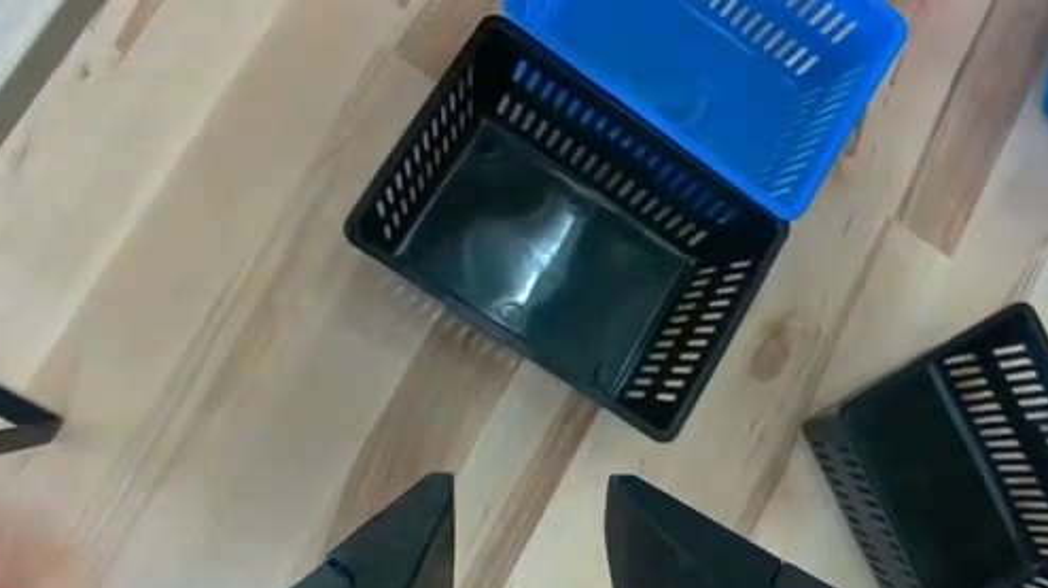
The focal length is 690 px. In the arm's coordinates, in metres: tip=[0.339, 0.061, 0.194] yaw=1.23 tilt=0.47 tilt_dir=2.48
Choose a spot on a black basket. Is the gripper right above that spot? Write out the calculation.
Black basket: pixel (539, 209)
Going straight down, the gripper lands at: (432, 475)
Offset right in the picture ≈ 0.050 m
Offset up in the picture ≈ 0.128 m
Picture right, in the arm's axes = (cos(yaw), sin(yaw)) = (cos(1.23), sin(1.23)) = (0.334, 0.942)
Picture up, in the arm's axes = (-sin(yaw), cos(yaw)) = (-0.942, 0.334)
Move = offset right × picture right + offset up × picture up = 0.050 × (0.334, 0.942) + 0.128 × (-0.942, 0.334) = (-0.104, 0.090) m
New position = tip + move = (0.339, 0.061) + (-0.104, 0.090) = (0.235, 0.151) m
Length of the move = √((-0.104)² + 0.090²) = 0.138 m
Lined up (within 0.02 m)? 0.138 ≥ 0.02, so no
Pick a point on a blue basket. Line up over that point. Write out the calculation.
Blue basket: pixel (752, 75)
Going straight down, the gripper lands at: (432, 475)
Offset right in the picture ≈ 0.164 m
Offset up in the picture ≈ 0.206 m
Picture right, in the arm's axes = (cos(yaw), sin(yaw)) = (cos(1.23), sin(1.23)) = (0.334, 0.942)
Picture up, in the arm's axes = (-sin(yaw), cos(yaw)) = (-0.942, 0.334)
Move = offset right × picture right + offset up × picture up = 0.164 × (0.334, 0.942) + 0.206 × (-0.942, 0.334) = (-0.139, 0.223) m
New position = tip + move = (0.339, 0.061) + (-0.139, 0.223) = (0.200, 0.284) m
Length of the move = √((-0.139)² + 0.223²) = 0.263 m
Lined up before moving (within 0.02 m)? 0.263 ≥ 0.02, so no
